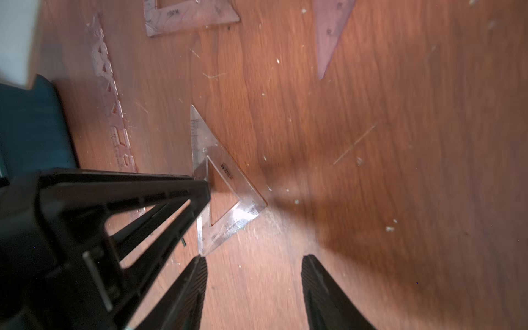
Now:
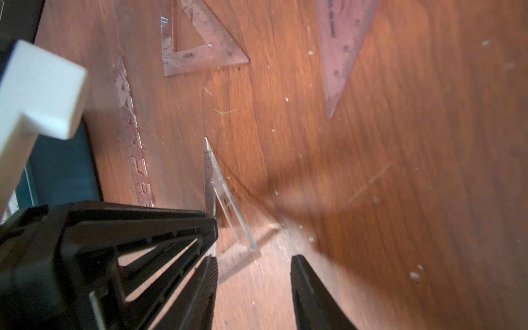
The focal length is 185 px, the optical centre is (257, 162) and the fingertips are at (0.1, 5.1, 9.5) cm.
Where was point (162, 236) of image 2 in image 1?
[154, 196]
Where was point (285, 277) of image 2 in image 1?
[271, 240]
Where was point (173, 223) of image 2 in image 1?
[164, 184]
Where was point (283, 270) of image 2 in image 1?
[270, 234]
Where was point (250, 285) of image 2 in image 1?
[237, 250]
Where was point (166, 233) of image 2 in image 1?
[158, 193]
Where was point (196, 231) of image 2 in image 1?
[188, 192]
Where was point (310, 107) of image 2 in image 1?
[301, 68]
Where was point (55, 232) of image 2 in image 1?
[29, 191]
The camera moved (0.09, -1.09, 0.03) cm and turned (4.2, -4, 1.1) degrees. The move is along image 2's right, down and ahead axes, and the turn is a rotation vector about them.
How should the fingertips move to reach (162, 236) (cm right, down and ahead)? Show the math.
In image 1: (154, 196)
Lens distortion: small, but non-square pixels can throw off triangulation
Depth ≈ 10.7 cm
Right of the camera ≈ -5.5 cm
Down from the camera ≈ 4.0 cm
Offset = (right, down, depth) − fingertips = (-5.5, 4.0, 10.7) − (0.1, 5.1, 9.5) = (-5.6, -1.1, 1.2) cm
Between the fingers? no
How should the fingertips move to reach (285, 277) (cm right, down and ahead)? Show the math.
In image 1: (271, 240)
Lens distortion: small, but non-square pixels can throw off triangulation
Depth ≈ 11.3 cm
Right of the camera ≈ 1.7 cm
Down from the camera ≈ 6.5 cm
Offset = (right, down, depth) − fingertips = (1.7, 6.5, 11.3) − (0.1, 5.1, 9.5) = (1.6, 1.4, 1.8) cm
Between the fingers? no
